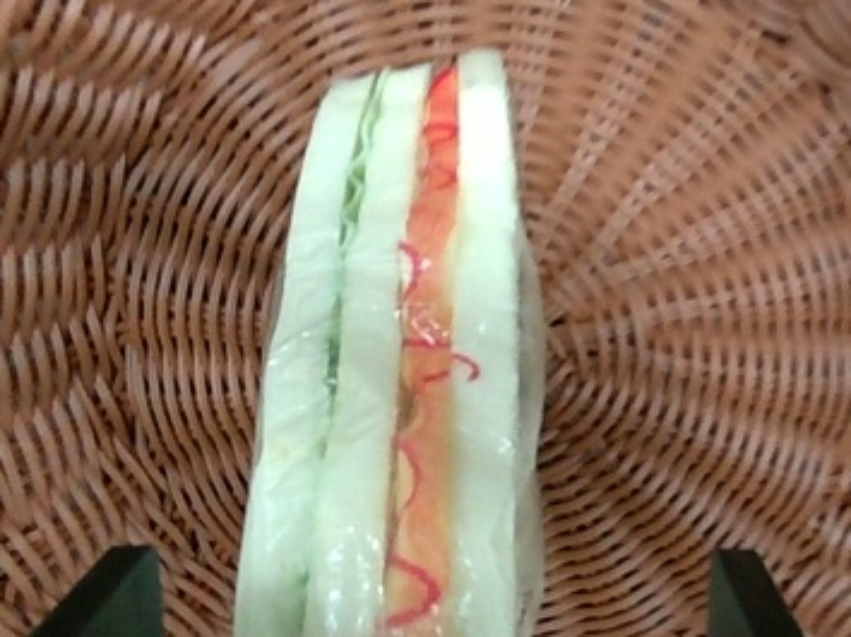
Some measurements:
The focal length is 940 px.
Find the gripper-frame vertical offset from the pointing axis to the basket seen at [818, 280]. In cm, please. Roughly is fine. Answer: Up: 3 centimetres.
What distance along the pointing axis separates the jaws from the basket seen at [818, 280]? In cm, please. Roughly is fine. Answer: 9 centimetres.
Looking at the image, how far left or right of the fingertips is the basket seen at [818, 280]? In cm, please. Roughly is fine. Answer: Right: 10 centimetres.
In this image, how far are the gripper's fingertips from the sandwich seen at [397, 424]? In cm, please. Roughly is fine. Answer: 3 centimetres.
